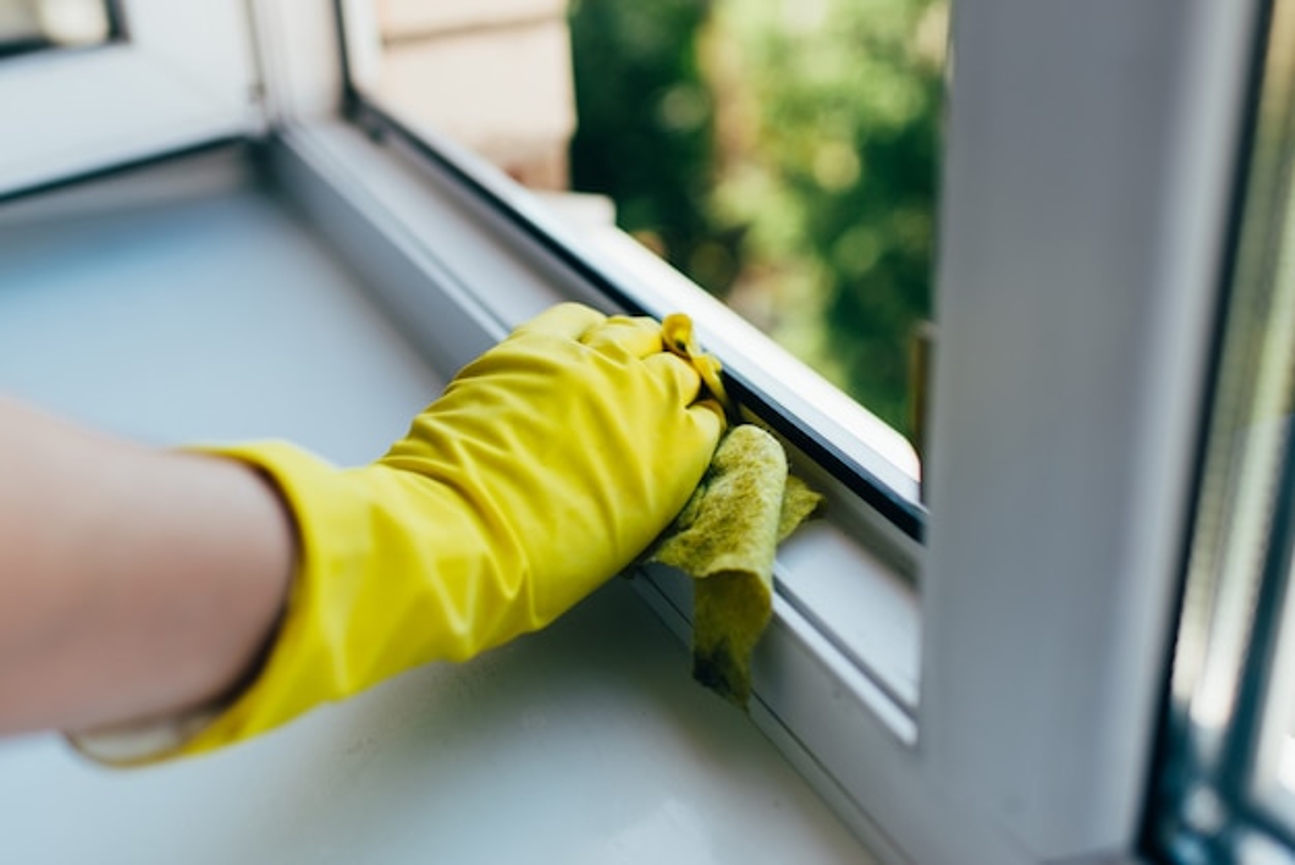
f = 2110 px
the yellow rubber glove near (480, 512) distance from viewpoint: 73.2 cm.
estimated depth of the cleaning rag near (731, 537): 75.5 cm.
